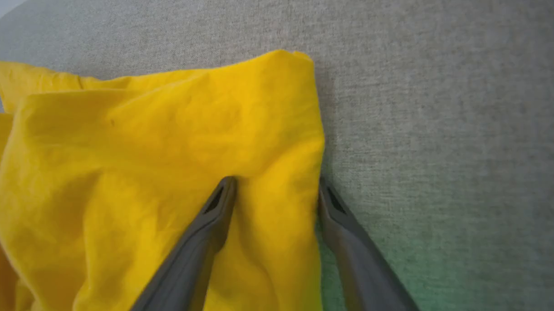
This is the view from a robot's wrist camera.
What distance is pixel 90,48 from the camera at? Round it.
18 centimeters or so.
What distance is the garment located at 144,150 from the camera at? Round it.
11 centimeters or so.
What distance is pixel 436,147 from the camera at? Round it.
9 centimeters or so.
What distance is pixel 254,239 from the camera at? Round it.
10 centimeters or so.
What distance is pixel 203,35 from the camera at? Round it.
14 centimeters or so.
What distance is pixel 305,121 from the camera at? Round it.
10 centimeters or so.
